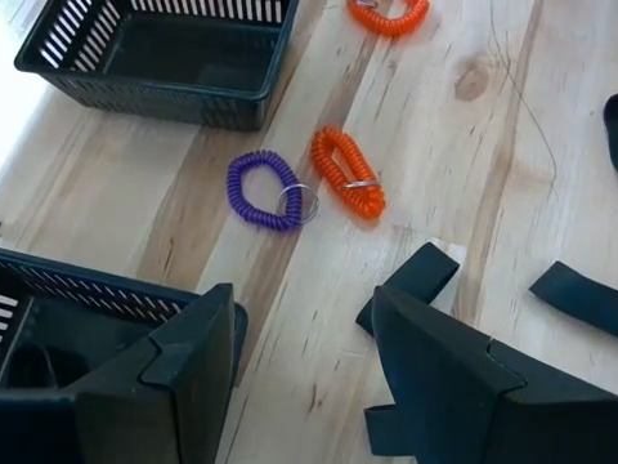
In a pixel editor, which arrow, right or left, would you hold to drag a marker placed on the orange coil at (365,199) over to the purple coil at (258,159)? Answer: Left
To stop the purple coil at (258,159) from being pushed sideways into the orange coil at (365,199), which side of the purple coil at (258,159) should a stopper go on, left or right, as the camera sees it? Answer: Right
